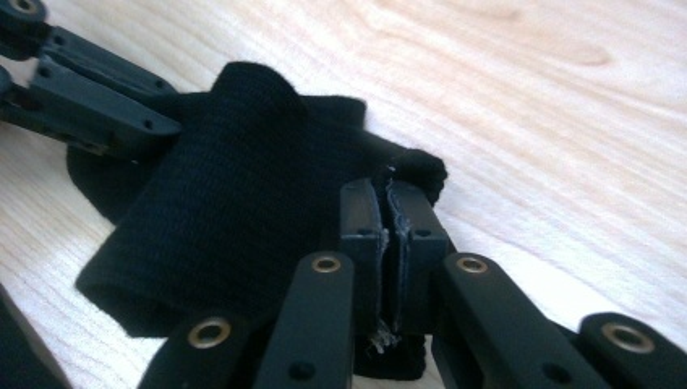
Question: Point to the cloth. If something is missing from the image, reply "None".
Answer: (219,213)

